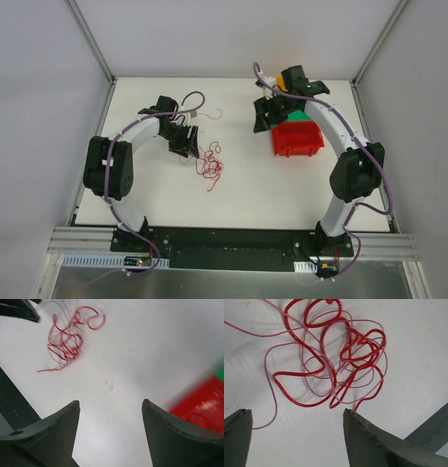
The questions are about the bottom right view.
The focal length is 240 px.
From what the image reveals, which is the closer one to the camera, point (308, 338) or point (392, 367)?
point (308, 338)

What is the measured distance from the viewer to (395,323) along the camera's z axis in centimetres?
25.1

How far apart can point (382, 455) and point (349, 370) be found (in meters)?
0.16

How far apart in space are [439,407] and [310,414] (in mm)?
263

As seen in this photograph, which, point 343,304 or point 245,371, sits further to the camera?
point 343,304

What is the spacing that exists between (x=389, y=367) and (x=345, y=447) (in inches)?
4.53

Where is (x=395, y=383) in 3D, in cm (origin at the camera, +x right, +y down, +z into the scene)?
(7.2, 0.1, 30.4)

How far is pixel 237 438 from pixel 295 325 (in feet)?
0.34

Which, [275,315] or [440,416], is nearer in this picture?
[275,315]

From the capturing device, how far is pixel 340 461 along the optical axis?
31.5 centimetres

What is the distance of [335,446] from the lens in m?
0.29

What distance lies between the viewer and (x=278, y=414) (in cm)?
21.3

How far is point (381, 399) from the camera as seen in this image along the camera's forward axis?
301 mm

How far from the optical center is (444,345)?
12.97 inches

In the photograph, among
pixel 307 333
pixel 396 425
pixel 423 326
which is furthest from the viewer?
pixel 396 425

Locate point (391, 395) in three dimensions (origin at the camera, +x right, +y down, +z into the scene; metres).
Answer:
(0.068, 0.016, 0.311)

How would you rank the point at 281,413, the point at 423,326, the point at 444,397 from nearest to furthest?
1. the point at 281,413
2. the point at 423,326
3. the point at 444,397

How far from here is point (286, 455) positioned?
24.6 cm

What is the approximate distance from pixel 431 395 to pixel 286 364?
25.9cm

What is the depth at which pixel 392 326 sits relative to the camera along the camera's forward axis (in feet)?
0.82

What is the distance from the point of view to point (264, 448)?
222 mm

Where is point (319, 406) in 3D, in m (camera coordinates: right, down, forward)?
(-0.018, 0.024, 0.240)

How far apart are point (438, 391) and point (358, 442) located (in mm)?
305
